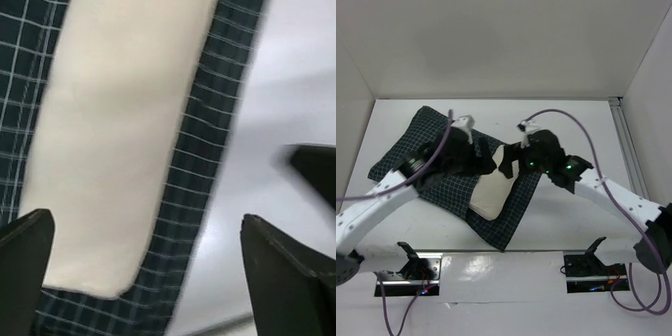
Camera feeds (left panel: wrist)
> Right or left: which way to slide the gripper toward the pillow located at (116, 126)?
Left
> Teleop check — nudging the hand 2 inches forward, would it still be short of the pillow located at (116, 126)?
Yes
